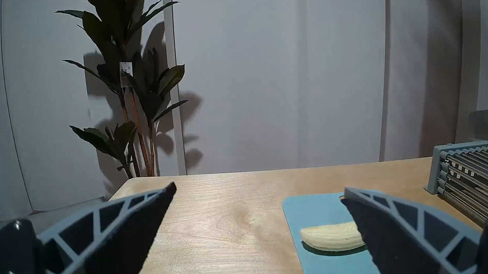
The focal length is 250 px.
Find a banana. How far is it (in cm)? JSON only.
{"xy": [327, 238], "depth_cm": 31.0}
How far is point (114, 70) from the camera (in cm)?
117.3
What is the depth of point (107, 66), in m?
1.207
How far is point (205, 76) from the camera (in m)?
1.621
